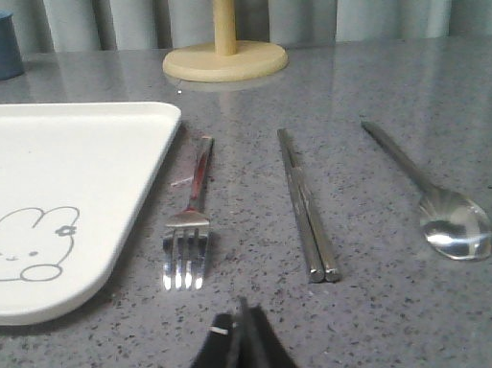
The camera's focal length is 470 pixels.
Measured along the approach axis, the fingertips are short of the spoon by 14 centimeters.
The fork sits 13 centimeters from the gripper's fingertips.
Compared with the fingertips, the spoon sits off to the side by 11 centimeters to the right.
